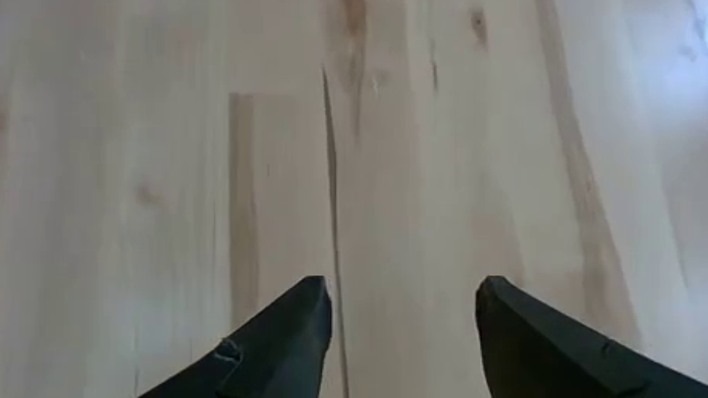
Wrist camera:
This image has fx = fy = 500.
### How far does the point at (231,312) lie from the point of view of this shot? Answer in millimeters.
203 millimeters.

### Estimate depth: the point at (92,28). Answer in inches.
8.9 inches.

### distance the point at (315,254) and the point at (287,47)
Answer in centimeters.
10.0 centimeters.

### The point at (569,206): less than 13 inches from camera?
Yes.

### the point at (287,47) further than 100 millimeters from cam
Yes.

